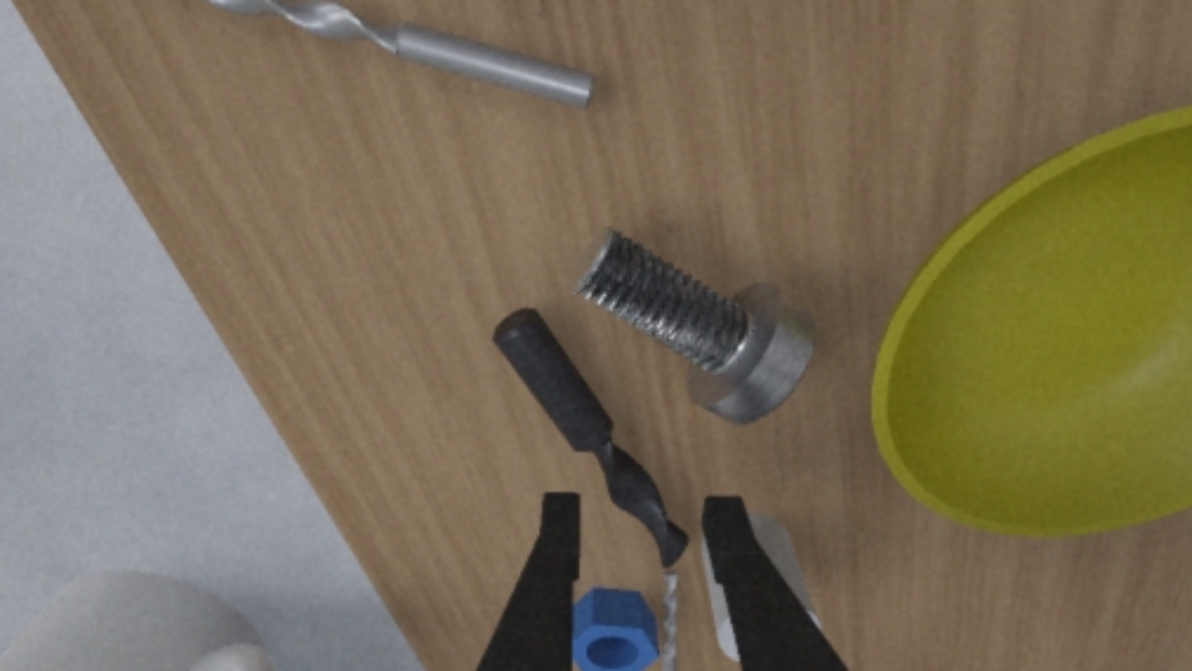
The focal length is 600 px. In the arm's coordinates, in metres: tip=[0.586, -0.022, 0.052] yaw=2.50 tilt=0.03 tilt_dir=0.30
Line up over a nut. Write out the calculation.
Nut: pixel (613, 618)
Going straight down, the gripper lands at: (637, 455)
Error right in the picture ≈ -0.004 m
Error up in the picture ≈ -0.054 m
Picture right, in the arm's axes = (cos(yaw), sin(yaw)) = (cos(2.50), sin(2.50)) = (-0.801, 0.598)
Picture up, in the arm's axes = (-sin(yaw), cos(yaw)) = (-0.598, -0.801)
Move = error right · picture right + error up · picture up = -0.004 · (-0.801, 0.598) + (-0.054) · (-0.598, -0.801) = (0.035, 0.041) m
Target = tip + move = (0.586, -0.022) + (0.035, 0.041) = (0.621, 0.019) m
Length of the move = √(0.035² + 0.041²) = 0.054 m
Lined up to begin with (within 0.02 m)? 0.054 ≥ 0.02, so no
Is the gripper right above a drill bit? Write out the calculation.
Drill bit: pixel (585, 422)
Going straight down, the gripper lands at: (637, 455)
Error right in the picture ≈ -0.014 m
Error up in the picture ≈ 0.019 m
Picture right, in the arm's axes = (cos(yaw), sin(yaw)) = (cos(2.50), sin(2.50)) = (-0.801, 0.598)
Picture up, in the arm's axes = (-sin(yaw), cos(yaw)) = (-0.598, -0.801)
Move = error right · picture right + error up · picture up = -0.014 · (-0.801, 0.598) + 0.019 · (-0.598, -0.801) = (0.000, -0.024) m
Target = tip + move = (0.586, -0.022) + (0.000, -0.024) = (0.586, -0.046) m
Length of the move = √(0.000² + (-0.024)²) = 0.024 m
Lined up (within 0.02 m)? 0.024 ≥ 0.02, so no
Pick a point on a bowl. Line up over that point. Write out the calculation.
Bowl: pixel (1120, 326)
Going straight down, the gripper lands at: (637, 455)
Error right in the picture ≈ 0.107 m
Error up in the picture ≈ 0.045 m
Picture right, in the arm's axes = (cos(yaw), sin(yaw)) = (cos(2.50), sin(2.50)) = (-0.801, 0.598)
Picture up, in the arm's axes = (-sin(yaw), cos(yaw)) = (-0.598, -0.801)
Move = error right · picture right + error up · picture up = 0.107 · (-0.801, 0.598) + 0.045 · (-0.598, -0.801) = (-0.113, 0.028) m
Target = tip + move = (0.586, -0.022) + (-0.113, 0.028) = (0.473, 0.006) m
Length of the move = √((-0.113)² + 0.028²) = 0.116 m
Lined up to begin with (within 0.02 m)? 0.116 ≥ 0.02, so no
